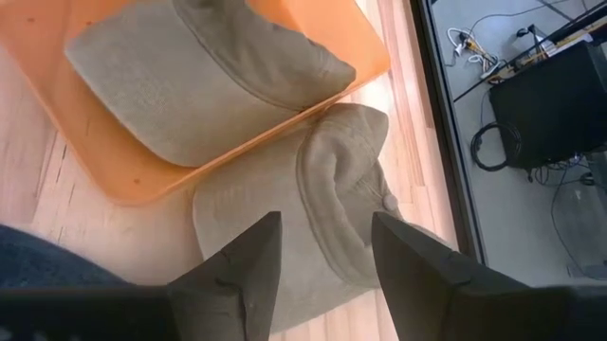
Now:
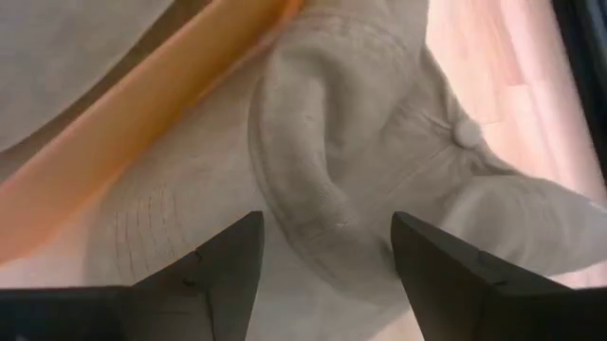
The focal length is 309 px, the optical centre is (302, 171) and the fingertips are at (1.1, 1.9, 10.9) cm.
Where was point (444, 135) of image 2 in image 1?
[378, 201]
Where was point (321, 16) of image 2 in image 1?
[345, 124]
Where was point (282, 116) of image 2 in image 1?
[318, 164]
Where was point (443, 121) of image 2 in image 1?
[378, 193]
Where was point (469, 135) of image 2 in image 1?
[391, 204]
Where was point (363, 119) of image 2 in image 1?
[349, 179]
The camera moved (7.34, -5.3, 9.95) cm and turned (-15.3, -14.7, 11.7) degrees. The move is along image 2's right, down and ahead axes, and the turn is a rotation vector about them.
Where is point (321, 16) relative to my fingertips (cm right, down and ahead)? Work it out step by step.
Same point in image 1: (345, 124)
Lens distortion: small
Without the rotation = (345, 124) rotated by (15.3, 14.7, -11.7) degrees = (417, 9)
Disparity in x = 417 - 321 = 96 px
Pixels from centre = 417 - 302 = 115 px
Depth = (focal length × move right - pixels from centre × move ahead) / disparity = (309 × 7.34 - 115 × 9.95) / 96 = (2268.06 - 1144.25) / 96 = 1123.81 / 96 = 11.7 cm
Right of the camera = (x - centre x) × depth / focal length = (321 - 302) × 11.7 / 309 = 0.7 cm
Down from the camera = (y - centre y) × depth / focal length = (16 - 171) × 11.7 / 309 = -5.9 cm
Offset = (right, down, depth) - fingertips = (0.7, -5.9, 11.7) - (1.1, 1.9, 10.9) = (-0.4, -7.8, 0.8) cm
Would the fingertips close on that exact spot? no
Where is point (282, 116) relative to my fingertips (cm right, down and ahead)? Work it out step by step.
Same point in image 1: (318, 164)
Lens distortion: small
Without the rotation = (318, 164) rotated by (15.3, 14.7, -11.7) degrees = (392, 64)
Disparity in x = 392 - 282 = 110 px
Pixels from centre = 392 - 302 = 90 px
Depth = (focal length × move right - pixels from centre × move ahead) / disparity = (309 × 7.34 - 90 × 9.95) / 110 = (2268.06 - 895.5) / 110 = 1372.56 / 110 = 12.5 cm
Right of the camera = (x - centre x) × depth / focal length = (282 - 302) × 12.5 / 309 = -0.8 cm
Down from the camera = (y - centre y) × depth / focal length = (116 - 171) × 12.5 / 309 = -2.2 cm
Offset = (right, down, depth) - fingertips = (-0.8, -2.2, 12.5) - (1.1, 1.9, 10.9) = (-1.9, -4.1, 1.6) cm
Would the fingertips close on that exact spot? no
